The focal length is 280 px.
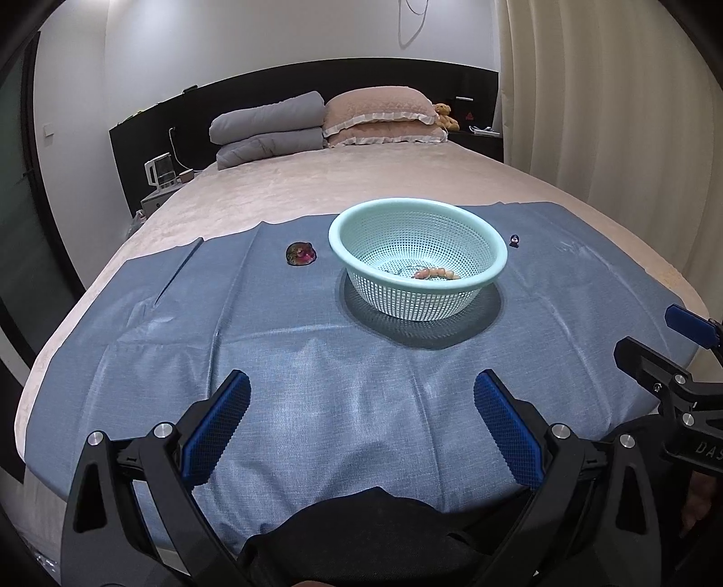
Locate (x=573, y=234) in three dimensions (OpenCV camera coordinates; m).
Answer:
(0.442, -0.120, 0.440)

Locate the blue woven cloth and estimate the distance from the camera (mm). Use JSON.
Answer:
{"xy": [316, 361], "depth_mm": 260}

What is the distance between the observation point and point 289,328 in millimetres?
296

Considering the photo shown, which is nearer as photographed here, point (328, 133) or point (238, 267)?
point (238, 267)

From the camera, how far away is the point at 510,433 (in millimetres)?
72

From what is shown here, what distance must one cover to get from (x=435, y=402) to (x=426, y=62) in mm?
2013

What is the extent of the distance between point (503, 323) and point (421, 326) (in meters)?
0.10

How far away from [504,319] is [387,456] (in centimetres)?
20.1

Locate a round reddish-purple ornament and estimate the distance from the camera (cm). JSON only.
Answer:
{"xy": [301, 254], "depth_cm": 39.8}

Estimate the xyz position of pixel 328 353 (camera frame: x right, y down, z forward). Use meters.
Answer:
(-0.030, 0.059, 0.267)

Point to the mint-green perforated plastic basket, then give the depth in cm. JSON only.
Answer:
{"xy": [418, 226], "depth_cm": 37.6}

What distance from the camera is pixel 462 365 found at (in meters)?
0.24

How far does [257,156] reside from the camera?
4.042 ft

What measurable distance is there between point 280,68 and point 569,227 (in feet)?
5.82

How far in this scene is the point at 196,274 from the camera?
15.90 inches

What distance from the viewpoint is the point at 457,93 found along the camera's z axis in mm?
1474

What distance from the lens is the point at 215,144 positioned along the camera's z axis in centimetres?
131.6

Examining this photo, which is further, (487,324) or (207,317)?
(207,317)

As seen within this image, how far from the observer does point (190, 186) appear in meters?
1.01

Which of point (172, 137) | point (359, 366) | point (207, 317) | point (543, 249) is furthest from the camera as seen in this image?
point (172, 137)
